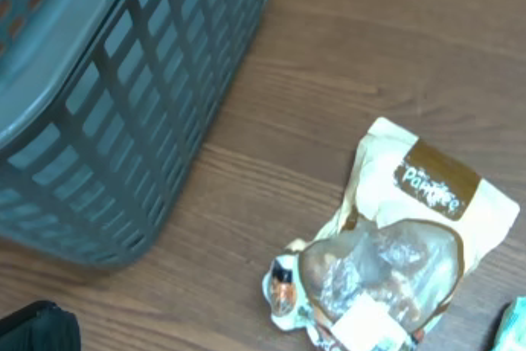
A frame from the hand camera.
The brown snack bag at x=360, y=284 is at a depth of 0.390m.
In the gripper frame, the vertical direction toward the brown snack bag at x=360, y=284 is down.
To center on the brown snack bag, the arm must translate right.
